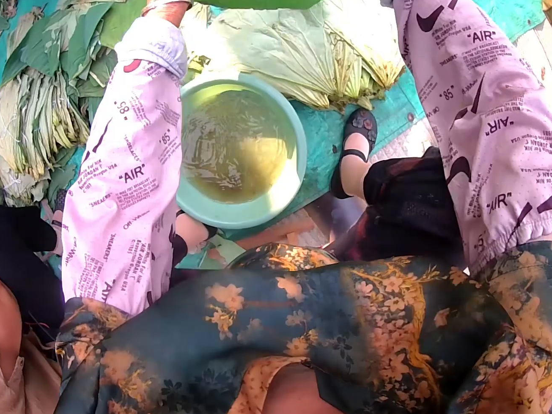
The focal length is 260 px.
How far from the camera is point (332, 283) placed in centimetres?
23.5

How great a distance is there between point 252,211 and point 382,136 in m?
0.39

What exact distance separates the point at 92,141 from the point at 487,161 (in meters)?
0.34

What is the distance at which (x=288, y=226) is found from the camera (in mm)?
694

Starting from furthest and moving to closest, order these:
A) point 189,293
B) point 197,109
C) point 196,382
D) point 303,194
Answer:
point 303,194 → point 197,109 → point 189,293 → point 196,382

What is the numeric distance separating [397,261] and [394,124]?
540 mm

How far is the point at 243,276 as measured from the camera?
0.26 metres

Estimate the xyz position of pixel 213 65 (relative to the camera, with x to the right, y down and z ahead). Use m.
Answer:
(-0.141, -0.324, 0.520)

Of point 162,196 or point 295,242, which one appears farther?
point 295,242

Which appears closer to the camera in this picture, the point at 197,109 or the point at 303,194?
the point at 197,109

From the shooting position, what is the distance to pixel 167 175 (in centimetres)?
24.1

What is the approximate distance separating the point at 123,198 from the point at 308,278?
18.8 centimetres

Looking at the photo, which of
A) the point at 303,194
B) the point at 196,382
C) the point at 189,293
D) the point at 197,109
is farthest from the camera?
the point at 303,194

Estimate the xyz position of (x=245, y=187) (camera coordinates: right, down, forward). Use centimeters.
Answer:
(-7.7, -4.8, 65.6)

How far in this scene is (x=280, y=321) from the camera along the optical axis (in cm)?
22.9

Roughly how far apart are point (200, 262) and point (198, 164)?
301mm

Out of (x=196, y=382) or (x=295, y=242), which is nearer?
(x=196, y=382)

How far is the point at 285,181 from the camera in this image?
0.58m

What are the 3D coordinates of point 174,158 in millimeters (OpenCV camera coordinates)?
(-105, -50, 253)

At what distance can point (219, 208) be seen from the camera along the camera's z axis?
0.61m

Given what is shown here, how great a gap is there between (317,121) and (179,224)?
16.88 inches

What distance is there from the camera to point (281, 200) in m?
0.57

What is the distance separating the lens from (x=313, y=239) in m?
0.72
